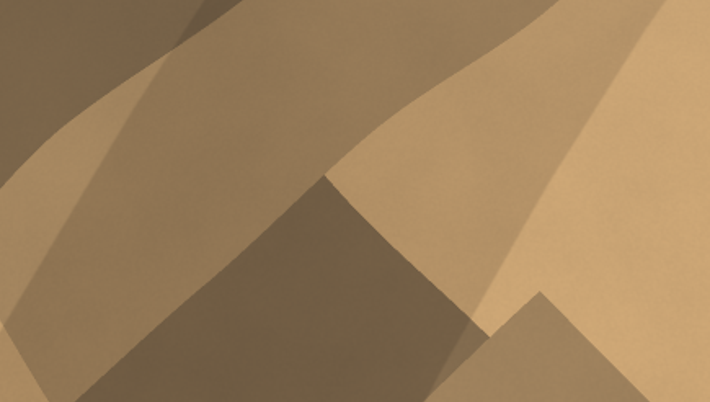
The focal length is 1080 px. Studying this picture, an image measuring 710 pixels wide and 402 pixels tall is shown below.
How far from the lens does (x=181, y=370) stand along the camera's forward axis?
0.213 meters

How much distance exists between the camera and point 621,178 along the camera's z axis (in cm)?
21.8

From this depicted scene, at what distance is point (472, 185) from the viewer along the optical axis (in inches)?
8.66

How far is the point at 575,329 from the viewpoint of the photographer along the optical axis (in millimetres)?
209

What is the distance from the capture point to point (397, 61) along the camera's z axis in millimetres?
230

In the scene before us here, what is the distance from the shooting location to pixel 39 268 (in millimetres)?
222

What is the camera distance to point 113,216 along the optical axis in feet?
0.737

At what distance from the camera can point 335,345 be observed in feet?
0.696

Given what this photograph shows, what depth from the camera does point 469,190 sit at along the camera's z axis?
22.0 centimetres
